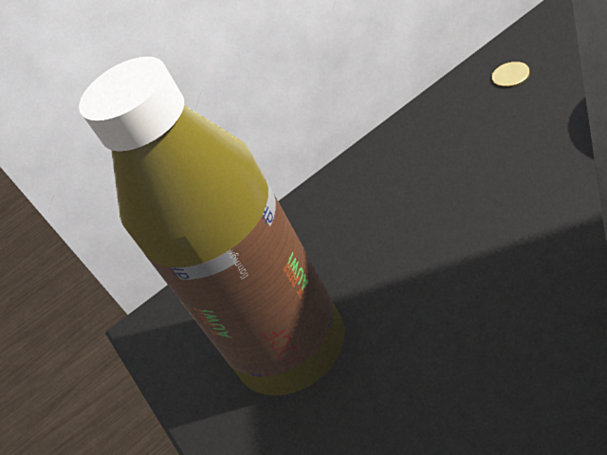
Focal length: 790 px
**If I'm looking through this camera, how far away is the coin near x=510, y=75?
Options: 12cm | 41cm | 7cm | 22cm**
41cm

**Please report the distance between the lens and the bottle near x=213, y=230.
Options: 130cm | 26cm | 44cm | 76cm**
26cm

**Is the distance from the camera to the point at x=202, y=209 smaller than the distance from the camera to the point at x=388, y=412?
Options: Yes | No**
Yes

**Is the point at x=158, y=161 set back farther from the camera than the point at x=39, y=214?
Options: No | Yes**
No

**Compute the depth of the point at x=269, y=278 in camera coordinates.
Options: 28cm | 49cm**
28cm

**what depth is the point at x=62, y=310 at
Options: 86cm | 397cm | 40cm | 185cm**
185cm

